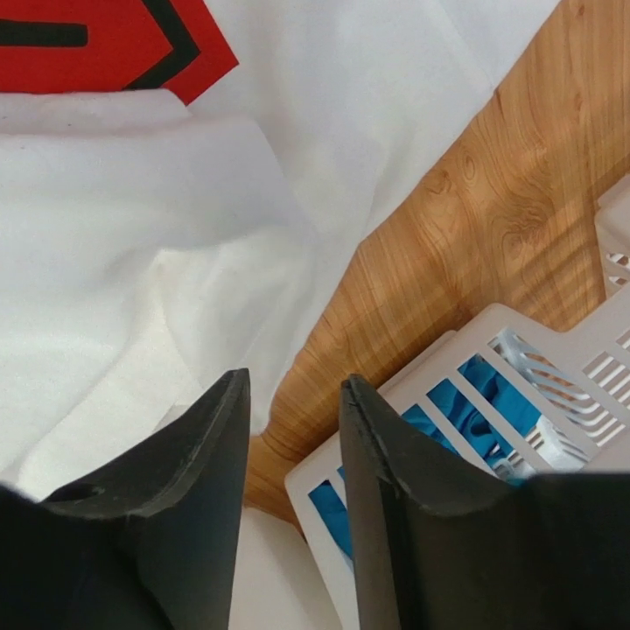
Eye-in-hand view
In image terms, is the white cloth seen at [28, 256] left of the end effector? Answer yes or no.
yes

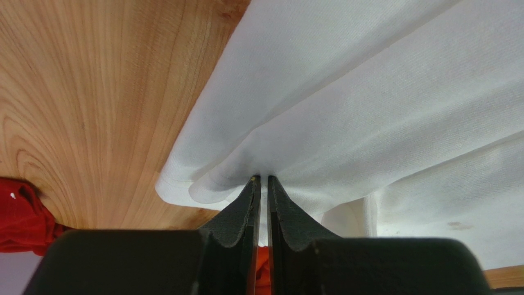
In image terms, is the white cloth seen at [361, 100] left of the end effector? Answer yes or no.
no

